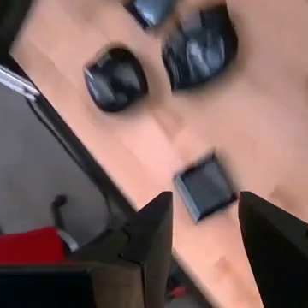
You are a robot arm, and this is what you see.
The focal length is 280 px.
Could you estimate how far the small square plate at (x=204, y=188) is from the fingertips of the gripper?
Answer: 8.4 inches.
